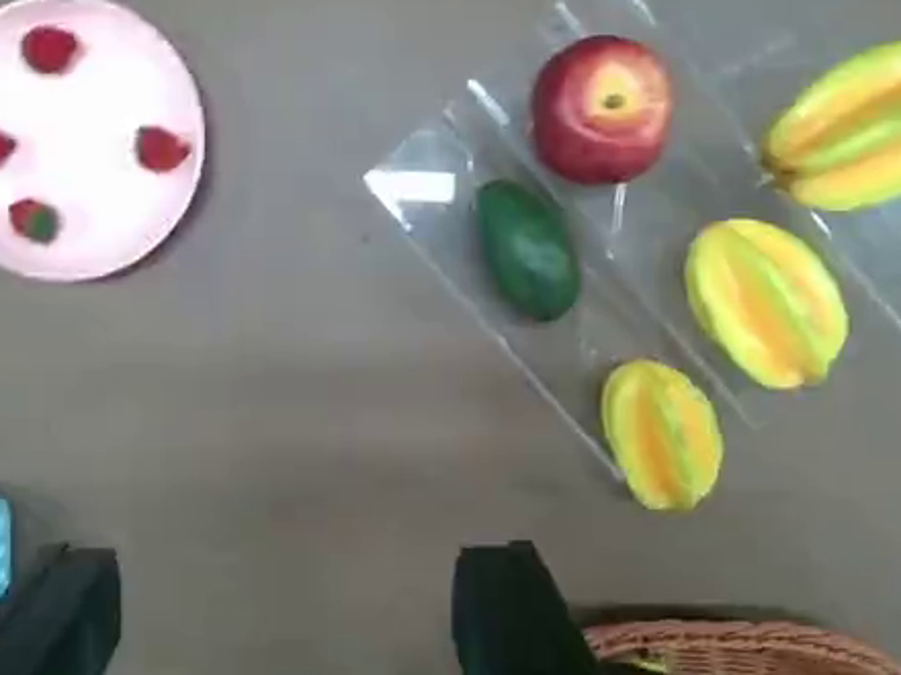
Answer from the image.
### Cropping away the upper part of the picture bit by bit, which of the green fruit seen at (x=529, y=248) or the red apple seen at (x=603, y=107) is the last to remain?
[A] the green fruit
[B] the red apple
[A]

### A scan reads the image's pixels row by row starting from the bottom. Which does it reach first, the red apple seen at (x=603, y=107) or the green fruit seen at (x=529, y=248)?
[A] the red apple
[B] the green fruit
[B]

